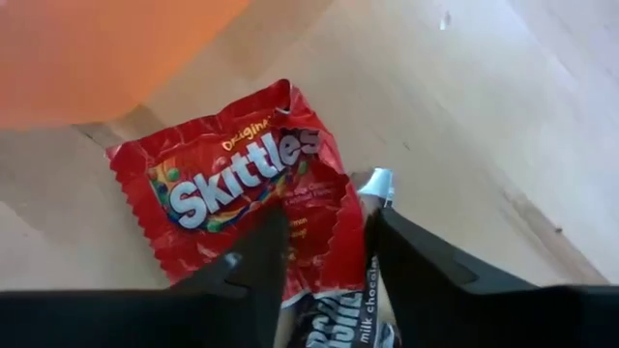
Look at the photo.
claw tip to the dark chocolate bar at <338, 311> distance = 28 mm
